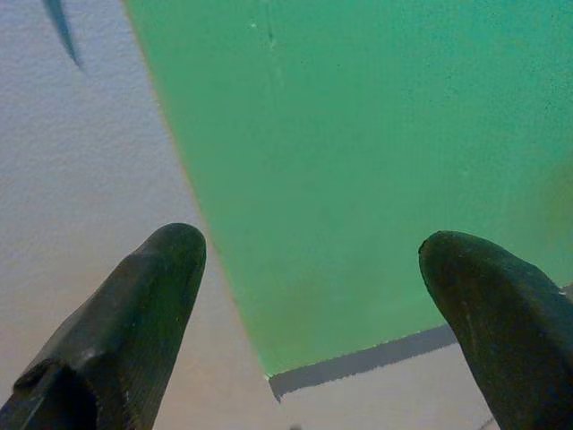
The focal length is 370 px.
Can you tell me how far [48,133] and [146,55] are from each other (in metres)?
0.057

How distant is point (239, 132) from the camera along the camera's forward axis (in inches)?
6.60

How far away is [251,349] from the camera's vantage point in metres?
0.266

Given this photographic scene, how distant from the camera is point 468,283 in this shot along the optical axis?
0.080m

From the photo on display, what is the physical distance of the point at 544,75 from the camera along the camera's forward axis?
183mm

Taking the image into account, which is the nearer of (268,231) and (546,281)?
(546,281)

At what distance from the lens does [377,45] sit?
158 mm

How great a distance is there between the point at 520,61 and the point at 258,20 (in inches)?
5.04

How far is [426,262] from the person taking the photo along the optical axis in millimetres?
99

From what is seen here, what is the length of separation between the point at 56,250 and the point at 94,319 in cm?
15.9

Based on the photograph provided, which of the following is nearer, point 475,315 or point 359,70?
point 475,315

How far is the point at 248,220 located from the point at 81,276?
10.0 centimetres

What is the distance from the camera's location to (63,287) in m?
0.207

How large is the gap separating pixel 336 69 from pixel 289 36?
0.082 ft

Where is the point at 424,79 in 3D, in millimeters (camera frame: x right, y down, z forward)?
(63, -63, 171)

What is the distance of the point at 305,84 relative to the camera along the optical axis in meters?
0.161

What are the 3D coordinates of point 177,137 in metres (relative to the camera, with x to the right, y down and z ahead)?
(-0.050, -0.034, 0.166)

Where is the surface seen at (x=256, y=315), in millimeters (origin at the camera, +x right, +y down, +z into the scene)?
(-22, 67, 240)

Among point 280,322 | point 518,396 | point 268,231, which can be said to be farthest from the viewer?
point 280,322

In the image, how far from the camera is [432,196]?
21.2 centimetres

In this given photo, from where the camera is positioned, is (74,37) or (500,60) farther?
(500,60)

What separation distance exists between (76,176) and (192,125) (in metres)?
0.061

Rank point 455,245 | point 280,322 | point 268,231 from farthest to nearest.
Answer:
1. point 280,322
2. point 268,231
3. point 455,245
